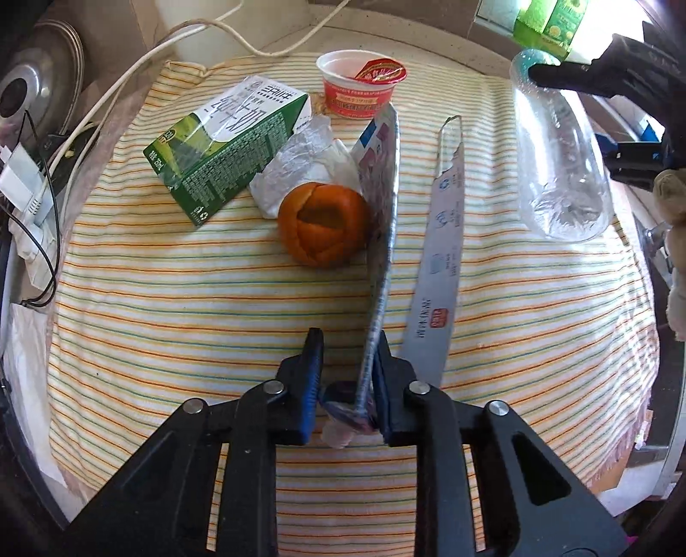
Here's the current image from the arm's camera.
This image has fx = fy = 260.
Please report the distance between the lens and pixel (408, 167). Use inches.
Around 7.2 in.

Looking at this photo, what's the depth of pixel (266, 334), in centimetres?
I'd say 13.3 cm.

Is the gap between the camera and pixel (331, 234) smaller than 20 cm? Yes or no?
yes

